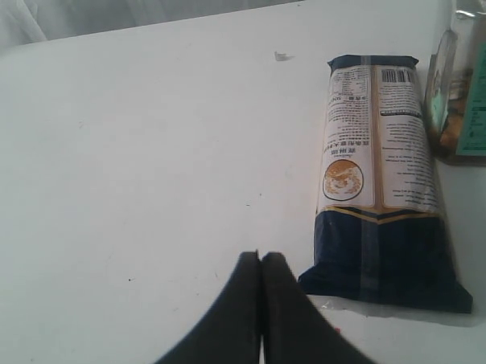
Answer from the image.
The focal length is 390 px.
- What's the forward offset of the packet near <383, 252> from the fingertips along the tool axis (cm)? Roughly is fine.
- Approx. 11 centimetres.
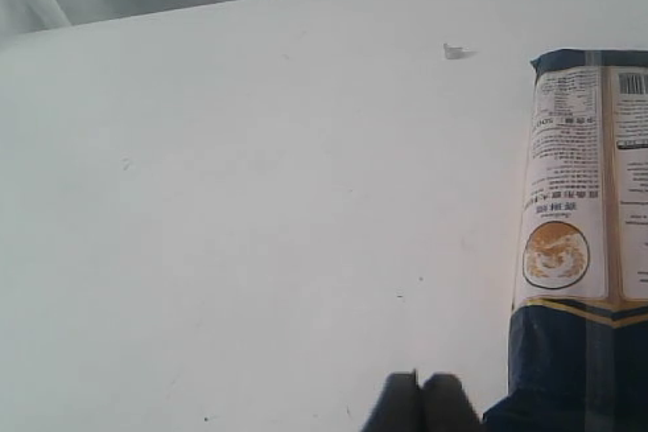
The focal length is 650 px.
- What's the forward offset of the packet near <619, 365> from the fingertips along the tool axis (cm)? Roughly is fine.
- Approx. 11 centimetres.
